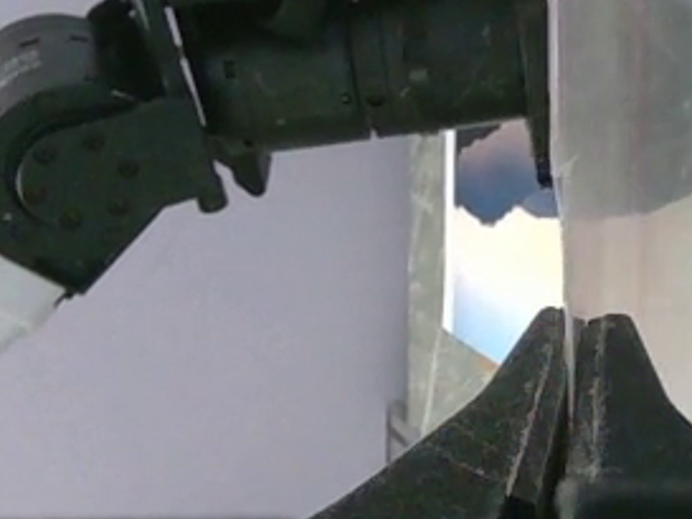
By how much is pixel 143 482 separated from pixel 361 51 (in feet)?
1.772

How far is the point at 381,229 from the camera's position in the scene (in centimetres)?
84.5

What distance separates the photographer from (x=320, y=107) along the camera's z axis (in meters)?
0.372

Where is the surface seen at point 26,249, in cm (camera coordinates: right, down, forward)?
(-9.5, -0.4, 37.5)

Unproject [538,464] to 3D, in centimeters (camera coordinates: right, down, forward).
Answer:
(1.6, 1.7, 9.2)

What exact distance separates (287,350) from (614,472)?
30.18 inches

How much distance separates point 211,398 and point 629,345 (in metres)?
0.736

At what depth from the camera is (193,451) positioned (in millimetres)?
846

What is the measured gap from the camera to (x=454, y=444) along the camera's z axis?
9.6 centimetres

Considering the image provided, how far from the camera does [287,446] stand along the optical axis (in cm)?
86.9

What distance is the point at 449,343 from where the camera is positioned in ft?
2.550

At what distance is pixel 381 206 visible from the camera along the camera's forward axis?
84.1cm

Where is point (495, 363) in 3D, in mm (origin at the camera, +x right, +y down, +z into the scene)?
(96, 67, 708)

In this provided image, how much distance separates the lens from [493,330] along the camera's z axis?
0.704 meters

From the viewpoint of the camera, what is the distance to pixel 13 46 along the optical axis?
382 mm

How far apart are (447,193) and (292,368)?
18.6cm
